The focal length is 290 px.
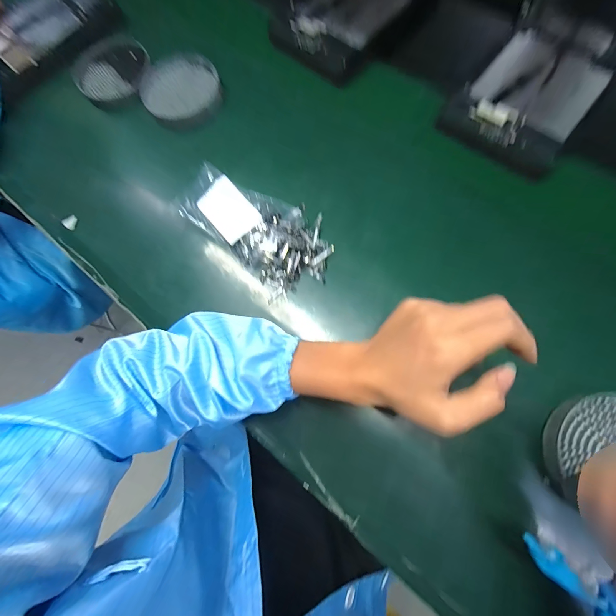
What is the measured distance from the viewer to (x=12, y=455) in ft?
0.566

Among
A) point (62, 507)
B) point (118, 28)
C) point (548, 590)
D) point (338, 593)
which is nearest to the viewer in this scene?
point (62, 507)

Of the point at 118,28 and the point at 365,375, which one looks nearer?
the point at 365,375

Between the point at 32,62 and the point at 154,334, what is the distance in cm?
55.2

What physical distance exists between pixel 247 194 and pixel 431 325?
0.886ft

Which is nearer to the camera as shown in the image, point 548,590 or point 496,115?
point 548,590

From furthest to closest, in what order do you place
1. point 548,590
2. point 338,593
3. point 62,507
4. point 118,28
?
point 118,28, point 338,593, point 548,590, point 62,507

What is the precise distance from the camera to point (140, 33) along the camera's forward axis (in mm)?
470

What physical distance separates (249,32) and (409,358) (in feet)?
1.726

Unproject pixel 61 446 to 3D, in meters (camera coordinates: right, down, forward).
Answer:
(-0.161, 0.090, 0.187)

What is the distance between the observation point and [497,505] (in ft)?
0.917

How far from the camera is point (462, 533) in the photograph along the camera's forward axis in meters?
0.269

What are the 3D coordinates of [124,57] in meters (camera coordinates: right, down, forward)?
(-0.292, -0.397, 0.453)

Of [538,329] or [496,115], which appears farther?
[496,115]

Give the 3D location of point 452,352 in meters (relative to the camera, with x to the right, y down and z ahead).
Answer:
(0.095, 0.029, 0.188)

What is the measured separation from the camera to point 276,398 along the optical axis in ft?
0.832

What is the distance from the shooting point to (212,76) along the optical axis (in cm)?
42.3

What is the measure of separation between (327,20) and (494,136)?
11.80 inches

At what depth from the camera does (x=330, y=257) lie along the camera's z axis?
343 mm

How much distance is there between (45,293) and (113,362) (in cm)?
49.3

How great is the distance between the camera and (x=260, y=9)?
0.435m

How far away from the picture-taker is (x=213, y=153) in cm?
40.6

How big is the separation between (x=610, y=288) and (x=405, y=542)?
0.344m
